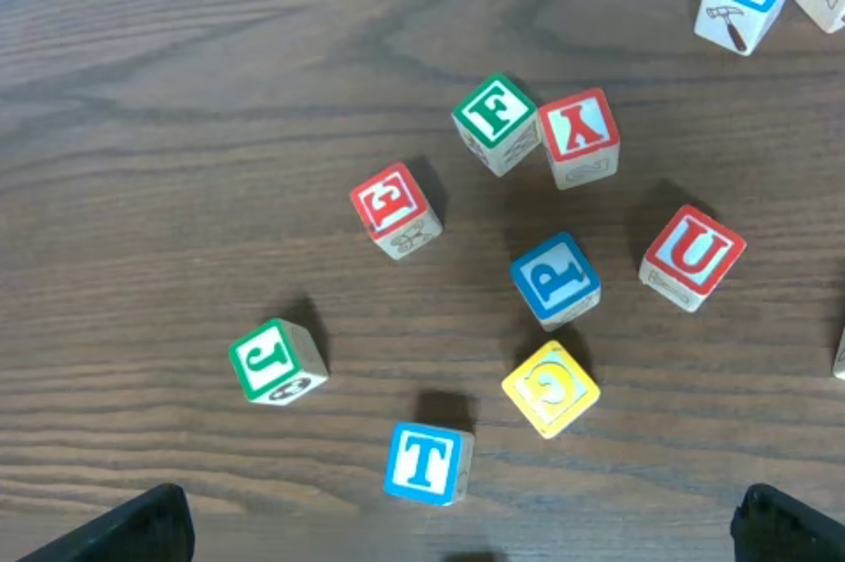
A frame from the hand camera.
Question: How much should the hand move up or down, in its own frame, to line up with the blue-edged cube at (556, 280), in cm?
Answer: down: 2.0

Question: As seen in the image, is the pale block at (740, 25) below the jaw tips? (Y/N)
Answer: N

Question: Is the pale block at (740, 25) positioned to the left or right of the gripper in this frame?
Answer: right

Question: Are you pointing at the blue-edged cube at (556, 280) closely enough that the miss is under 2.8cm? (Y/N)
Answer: N

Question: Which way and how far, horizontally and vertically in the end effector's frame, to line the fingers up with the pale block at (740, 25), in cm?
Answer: right: 12.9, up: 7.8

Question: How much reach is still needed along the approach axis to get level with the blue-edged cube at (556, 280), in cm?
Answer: 15.3

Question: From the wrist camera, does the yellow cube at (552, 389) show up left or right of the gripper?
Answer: right

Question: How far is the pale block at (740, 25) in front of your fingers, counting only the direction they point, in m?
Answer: 0.220

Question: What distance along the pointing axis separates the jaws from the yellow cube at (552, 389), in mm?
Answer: 126

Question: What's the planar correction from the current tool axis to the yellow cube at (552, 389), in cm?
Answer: right: 3.9, down: 5.7

